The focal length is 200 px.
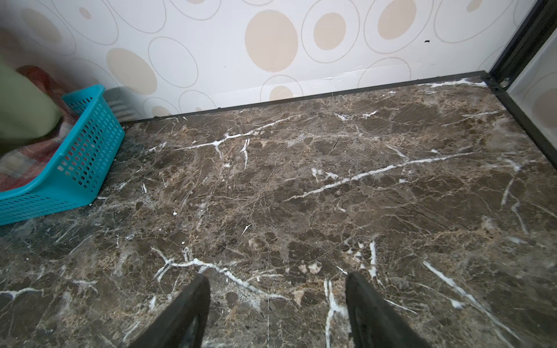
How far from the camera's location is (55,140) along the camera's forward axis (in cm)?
38.3

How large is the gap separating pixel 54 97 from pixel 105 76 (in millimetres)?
104

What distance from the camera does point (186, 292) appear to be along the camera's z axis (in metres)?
0.078

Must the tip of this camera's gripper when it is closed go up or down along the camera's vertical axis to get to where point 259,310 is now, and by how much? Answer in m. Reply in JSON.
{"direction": "down", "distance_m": 0.103}

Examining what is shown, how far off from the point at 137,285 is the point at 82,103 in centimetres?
41.7

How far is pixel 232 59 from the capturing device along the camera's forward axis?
0.411 m

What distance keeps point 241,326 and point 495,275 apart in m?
0.279

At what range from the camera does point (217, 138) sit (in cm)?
41.2

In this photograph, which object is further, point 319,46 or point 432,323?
point 319,46

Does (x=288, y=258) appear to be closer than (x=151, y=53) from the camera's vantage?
Yes

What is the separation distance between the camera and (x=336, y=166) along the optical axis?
1.030 ft

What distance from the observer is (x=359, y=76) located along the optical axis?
41.1cm

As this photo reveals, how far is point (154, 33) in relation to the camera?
15.09 inches

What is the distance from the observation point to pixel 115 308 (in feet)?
0.884

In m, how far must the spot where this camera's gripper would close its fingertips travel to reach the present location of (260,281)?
0.174

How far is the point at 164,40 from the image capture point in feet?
1.291

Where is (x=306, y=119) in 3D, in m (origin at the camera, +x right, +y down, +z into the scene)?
(0.055, -0.098, 0.385)

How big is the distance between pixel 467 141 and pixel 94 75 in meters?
0.764

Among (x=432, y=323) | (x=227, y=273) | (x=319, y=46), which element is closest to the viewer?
(x=432, y=323)

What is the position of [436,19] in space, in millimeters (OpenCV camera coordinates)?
(265, -242, 327)

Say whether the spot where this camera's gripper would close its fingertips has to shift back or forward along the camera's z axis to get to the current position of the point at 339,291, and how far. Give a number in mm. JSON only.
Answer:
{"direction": "forward", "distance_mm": 131}

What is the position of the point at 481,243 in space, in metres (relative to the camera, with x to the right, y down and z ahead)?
(0.229, 0.075, 0.220)

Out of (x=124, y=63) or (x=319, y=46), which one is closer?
(x=319, y=46)

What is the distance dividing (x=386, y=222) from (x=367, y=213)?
24mm

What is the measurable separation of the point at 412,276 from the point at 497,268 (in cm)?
8.3

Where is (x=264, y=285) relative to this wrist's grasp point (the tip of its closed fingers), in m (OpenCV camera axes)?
(-0.017, 0.082, 0.151)

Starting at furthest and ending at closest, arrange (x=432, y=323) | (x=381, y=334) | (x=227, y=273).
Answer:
(x=227, y=273) → (x=432, y=323) → (x=381, y=334)
